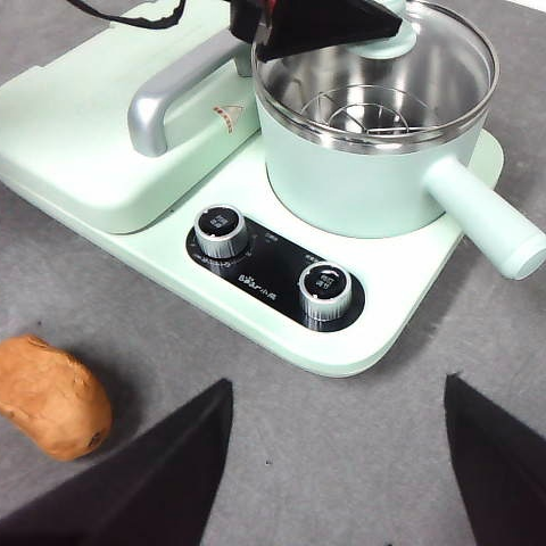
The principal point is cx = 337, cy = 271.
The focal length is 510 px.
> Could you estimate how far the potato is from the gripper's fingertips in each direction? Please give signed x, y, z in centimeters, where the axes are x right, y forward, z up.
(-17.7, 18.1, -3.9)
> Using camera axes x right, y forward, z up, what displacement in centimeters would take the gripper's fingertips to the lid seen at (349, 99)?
(0.8, 27.2, 16.2)
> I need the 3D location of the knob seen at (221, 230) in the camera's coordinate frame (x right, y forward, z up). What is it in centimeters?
(-7.7, 33.8, 2.7)
